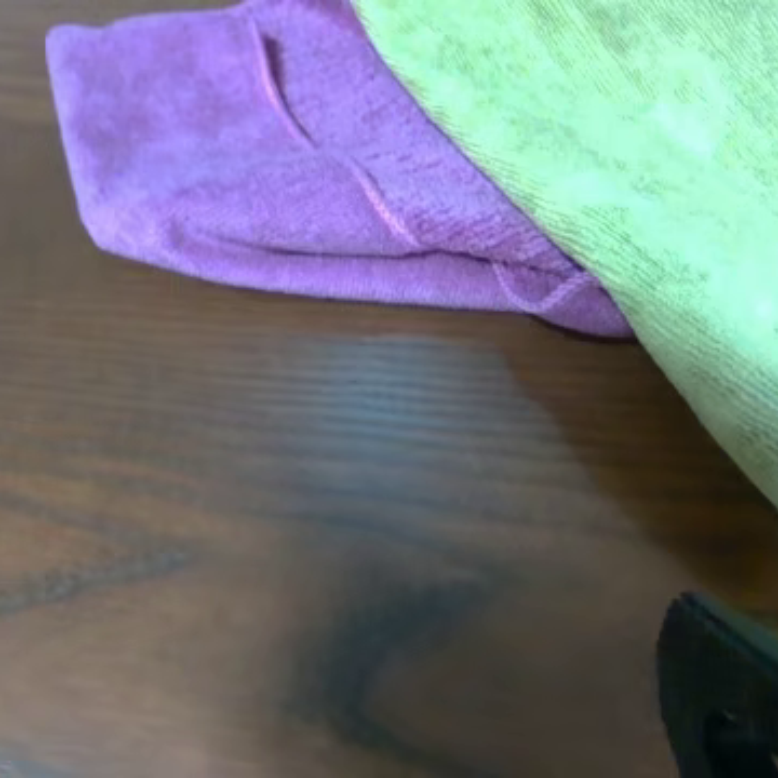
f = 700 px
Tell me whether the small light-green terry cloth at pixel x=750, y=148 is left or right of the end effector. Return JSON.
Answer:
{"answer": "right"}
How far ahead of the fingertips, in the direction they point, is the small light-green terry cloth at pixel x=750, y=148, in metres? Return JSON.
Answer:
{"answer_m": 0.197}
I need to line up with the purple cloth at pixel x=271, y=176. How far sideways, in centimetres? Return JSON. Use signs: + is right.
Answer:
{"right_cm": -1.5}
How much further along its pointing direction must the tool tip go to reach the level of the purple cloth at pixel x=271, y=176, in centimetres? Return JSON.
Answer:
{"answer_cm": 16.1}
